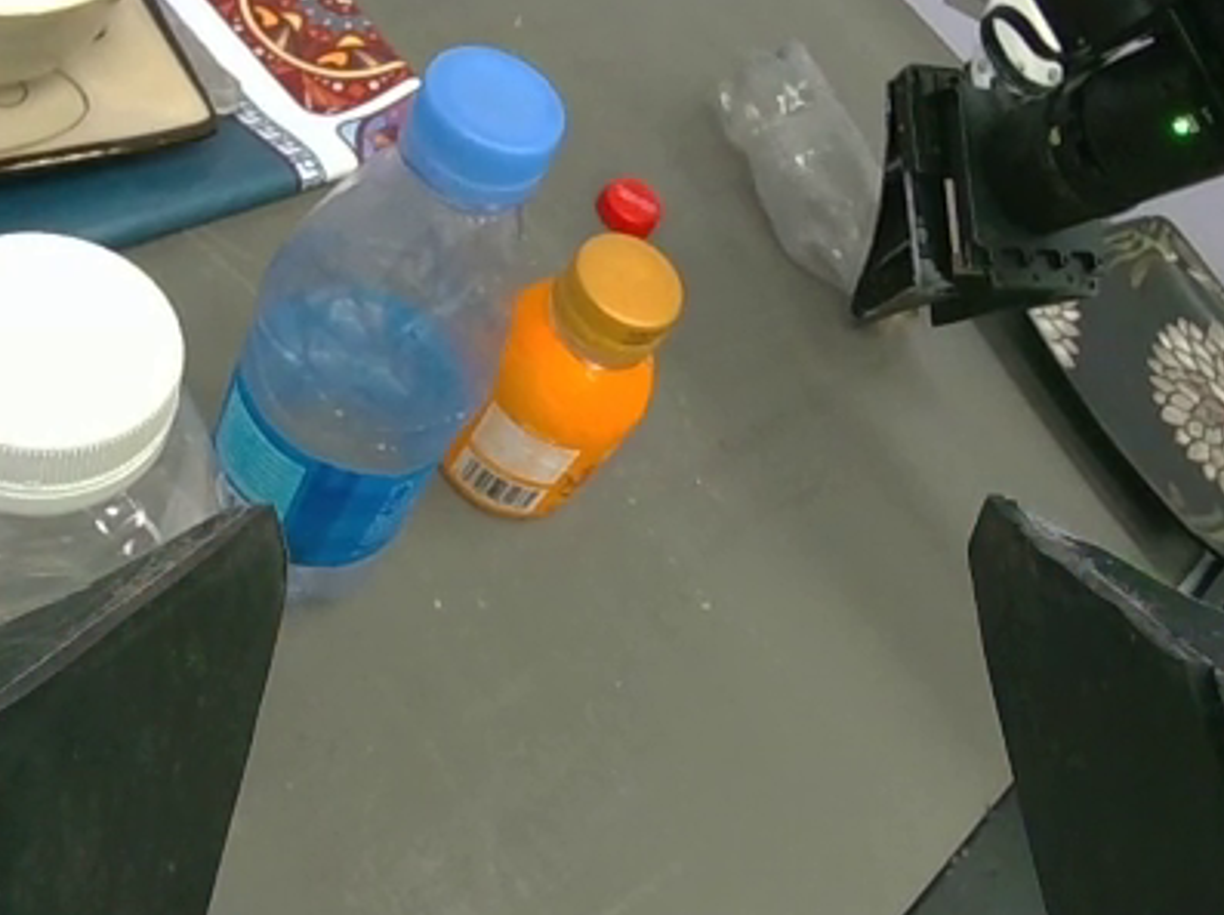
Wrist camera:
Input: If a push sent the white cap at (38,352) sliding toward the red cap at (630,204), which direction would it head from the camera's viewpoint, left or right?
Output: right
Input: If the arm must stay on the far side of the white cap at (38,352) from the red cap at (630,204), which side of the white cap at (38,352) should it be on, right or left?
Output: left
Input: Would a stick that only spans the distance from the camera to the white cap at (38,352) be long enough to touch the blue cap at (485,130) from the camera?
Output: no
Input: If a cord tied at the lens exactly reached the red cap at (630,204), would it be too short for the white cap at (38,352)?
Output: no
